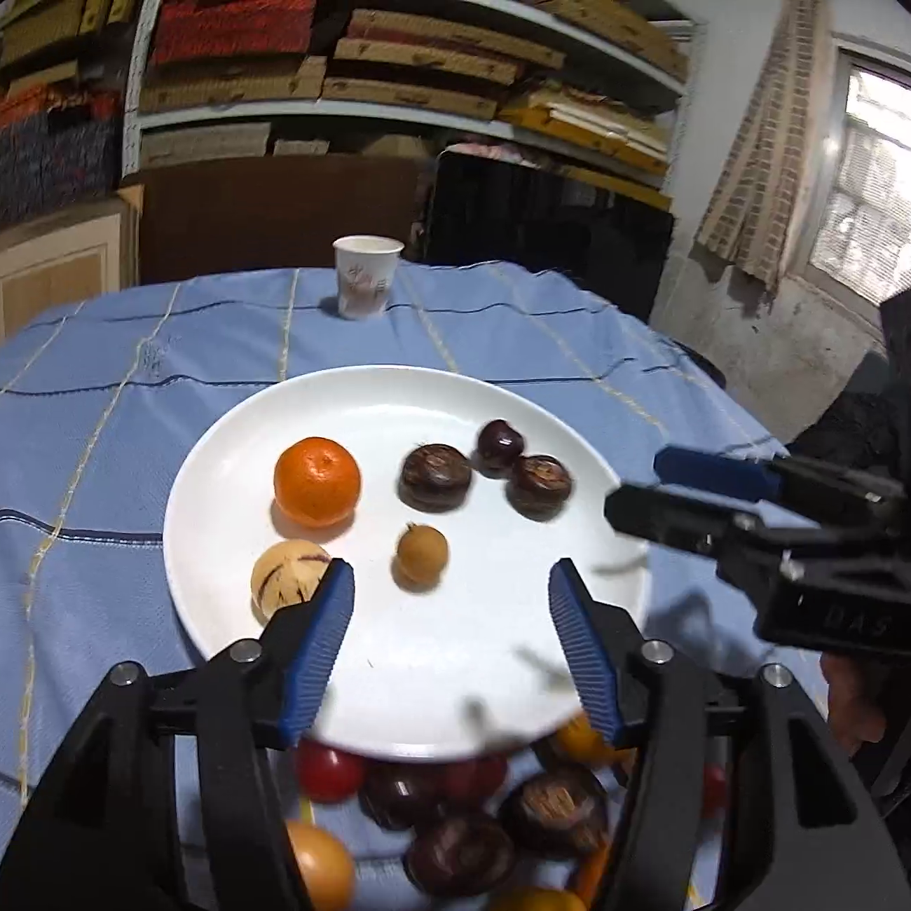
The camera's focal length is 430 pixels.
Operator: gripper aperture needed for the small tan fruit at (422,555)?
1: 4.1 inches
2: 1.0 inches
3: 0.5 inches
4: 2.0 inches
Robot: 2
Operator: Determine whether the small tan fruit at (422,555) or the paper cup is closer to the camera.
1: the paper cup
2: the small tan fruit
Robot: 2
Operator: Which is further off, the largest or the pale striped fruit at (285,575)?
1: the largest
2: the pale striped fruit
Robot: 1
Operator: From the camera, how far is the white plate?
1: 4.8 inches
2: 1.4 inches
3: 9.0 inches
4: 2.6 inches
Robot: 3
